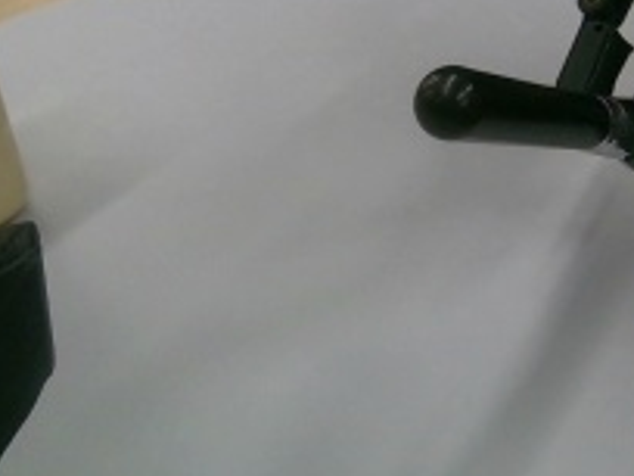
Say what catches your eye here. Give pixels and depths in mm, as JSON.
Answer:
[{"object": "brush", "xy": [523, 113], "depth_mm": 157}]

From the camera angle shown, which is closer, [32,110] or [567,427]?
[567,427]

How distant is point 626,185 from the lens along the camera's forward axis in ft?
1.011

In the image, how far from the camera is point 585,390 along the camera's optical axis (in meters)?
0.227

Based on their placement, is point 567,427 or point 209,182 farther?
point 209,182

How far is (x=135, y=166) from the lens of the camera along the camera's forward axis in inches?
12.39

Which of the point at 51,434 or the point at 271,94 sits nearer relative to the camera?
the point at 51,434

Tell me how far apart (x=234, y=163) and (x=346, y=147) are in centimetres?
5.5

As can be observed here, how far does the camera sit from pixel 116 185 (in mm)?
304

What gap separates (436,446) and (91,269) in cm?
14.6

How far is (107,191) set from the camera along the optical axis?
30.0 cm

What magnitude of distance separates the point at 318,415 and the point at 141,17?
1.043ft

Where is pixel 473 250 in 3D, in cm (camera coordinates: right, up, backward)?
(6.3, -0.5, -27.5)

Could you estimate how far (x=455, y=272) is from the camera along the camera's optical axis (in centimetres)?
26.6

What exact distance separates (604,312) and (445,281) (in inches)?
2.28

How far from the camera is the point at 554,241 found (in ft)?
0.918

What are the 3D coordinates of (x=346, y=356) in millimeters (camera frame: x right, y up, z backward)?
(10, -41, -236)

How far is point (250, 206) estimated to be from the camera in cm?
29.4
